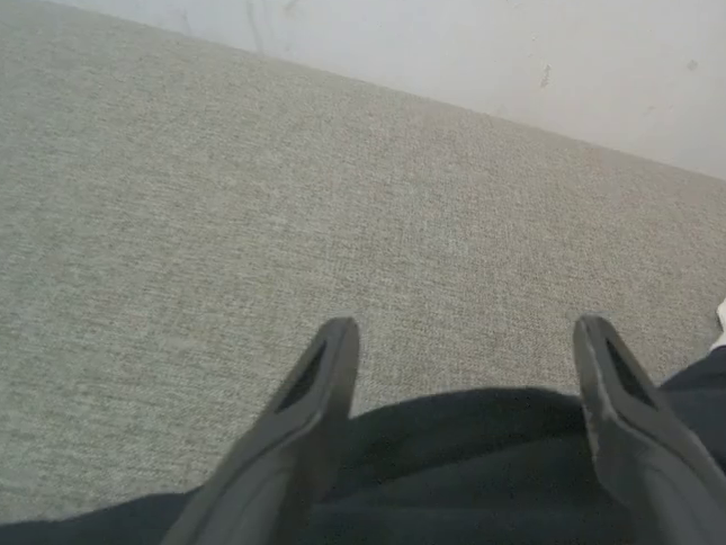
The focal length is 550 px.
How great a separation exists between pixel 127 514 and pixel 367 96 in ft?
0.876

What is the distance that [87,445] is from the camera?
6.22 inches

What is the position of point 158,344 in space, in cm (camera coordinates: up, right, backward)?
(-2.1, -5.9, -18.0)

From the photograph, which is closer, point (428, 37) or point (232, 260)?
point (232, 260)

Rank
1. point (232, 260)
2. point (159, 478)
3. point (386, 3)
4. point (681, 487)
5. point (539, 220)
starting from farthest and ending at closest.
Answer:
point (386, 3) → point (539, 220) → point (232, 260) → point (159, 478) → point (681, 487)

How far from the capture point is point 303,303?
7.74 inches

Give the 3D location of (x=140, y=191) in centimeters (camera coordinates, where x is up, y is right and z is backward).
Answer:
(3.1, -8.3, -23.1)

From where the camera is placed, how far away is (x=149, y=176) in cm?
23.9

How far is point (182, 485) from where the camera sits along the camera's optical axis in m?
0.153

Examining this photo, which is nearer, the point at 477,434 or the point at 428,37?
the point at 477,434

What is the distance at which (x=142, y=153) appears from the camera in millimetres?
252

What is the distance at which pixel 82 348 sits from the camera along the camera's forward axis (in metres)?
0.177

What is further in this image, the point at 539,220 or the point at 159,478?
the point at 539,220

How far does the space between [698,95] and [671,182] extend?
20.9cm

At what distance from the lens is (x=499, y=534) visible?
5.31 inches

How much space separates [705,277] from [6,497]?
0.267m

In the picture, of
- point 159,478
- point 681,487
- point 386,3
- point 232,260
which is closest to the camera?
point 681,487

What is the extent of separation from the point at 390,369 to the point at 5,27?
0.299 meters

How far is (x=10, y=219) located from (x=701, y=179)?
374 millimetres

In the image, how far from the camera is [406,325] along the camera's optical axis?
0.638 ft

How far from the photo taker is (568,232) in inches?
9.97

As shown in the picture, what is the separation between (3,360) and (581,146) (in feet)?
1.055

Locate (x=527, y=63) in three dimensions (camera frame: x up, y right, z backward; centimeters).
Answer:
(19.1, 14.7, -48.3)
